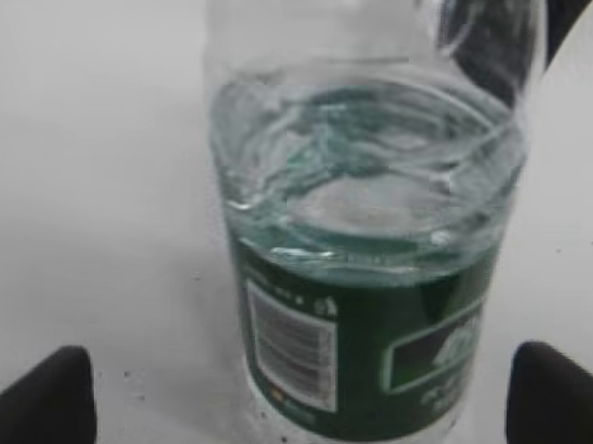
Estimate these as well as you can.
**Estimate how far from the lens the point at x=225, y=261 is.**
About 217 mm.

**distance from camera to the point at x=375, y=319?**
That's 109 mm.

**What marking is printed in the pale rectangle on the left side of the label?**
It is a barcode made of thin parallel lines.

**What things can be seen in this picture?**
A clear bottle of liquid with a green label stands on a pale surface, with dark gripper tips at the lower corners.

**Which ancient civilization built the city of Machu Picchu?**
The Inca

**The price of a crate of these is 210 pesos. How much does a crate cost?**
A crate costs 210 pesos.

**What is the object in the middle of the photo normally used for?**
Holding a drink

**Which is farther from the spot the photo was taken from, the dark green label near x=370, y=349 or the point at x=168, y=278?**
the point at x=168, y=278

